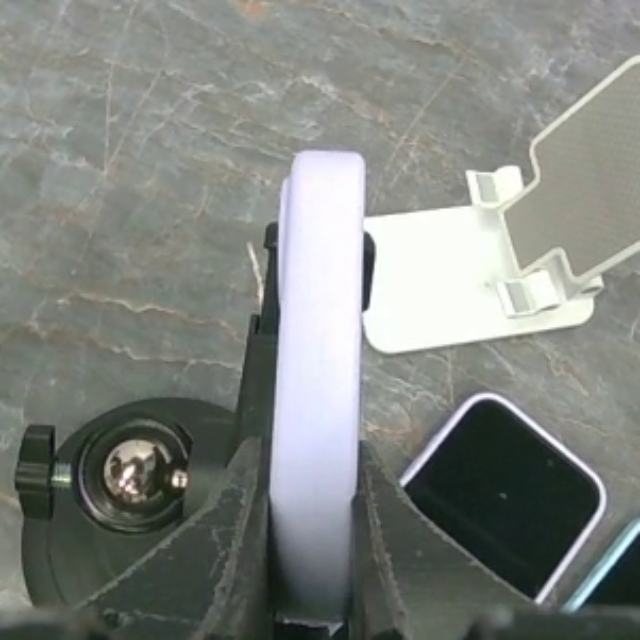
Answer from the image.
If you swept your eyes up from the bottom edge of the picture, which of the flat phones or the lilac phone would you come to first? the flat phones
Which horizontal direction in the camera image points from the lilac phone toward the flat phones: left or right? right
If you ran a tape measure from the lens to each object, which of the lilac phone or the flat phones would give the larger reading? the flat phones
If a wiper moved rightward across the whole photo, which would it pass later, the lilac phone or the flat phones? the flat phones
